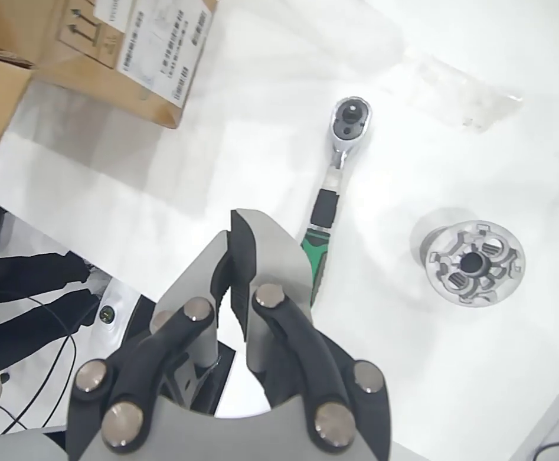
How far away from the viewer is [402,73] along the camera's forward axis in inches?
9.88

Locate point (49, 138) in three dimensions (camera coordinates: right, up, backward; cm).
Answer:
(-33.4, 13.0, -36.5)

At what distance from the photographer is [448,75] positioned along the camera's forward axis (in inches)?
9.55

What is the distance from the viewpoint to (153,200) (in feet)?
1.094

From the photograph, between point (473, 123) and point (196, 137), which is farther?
point (196, 137)

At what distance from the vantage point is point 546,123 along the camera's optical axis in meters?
0.229

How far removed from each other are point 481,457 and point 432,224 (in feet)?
0.693

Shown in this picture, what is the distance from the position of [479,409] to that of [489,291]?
0.452ft

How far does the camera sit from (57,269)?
3.041 ft

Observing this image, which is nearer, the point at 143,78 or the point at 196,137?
the point at 143,78

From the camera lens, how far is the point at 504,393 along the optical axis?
25.6cm

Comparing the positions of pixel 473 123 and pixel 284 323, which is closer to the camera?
pixel 284 323

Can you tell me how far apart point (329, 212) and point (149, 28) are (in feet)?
0.719

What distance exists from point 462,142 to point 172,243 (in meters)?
0.308

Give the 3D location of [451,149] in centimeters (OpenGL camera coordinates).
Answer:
(14.3, 6.5, -24.8)

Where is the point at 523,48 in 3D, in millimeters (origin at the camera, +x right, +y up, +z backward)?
(195, 144, -227)

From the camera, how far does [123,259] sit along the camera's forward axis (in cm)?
35.4

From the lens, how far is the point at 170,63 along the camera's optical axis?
0.813 ft

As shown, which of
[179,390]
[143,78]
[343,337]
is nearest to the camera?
[179,390]

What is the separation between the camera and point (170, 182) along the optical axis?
0.324 m

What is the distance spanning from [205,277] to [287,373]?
40 mm

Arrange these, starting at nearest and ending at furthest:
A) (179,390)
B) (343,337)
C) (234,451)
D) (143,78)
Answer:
(234,451)
(179,390)
(143,78)
(343,337)

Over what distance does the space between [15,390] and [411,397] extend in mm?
2016
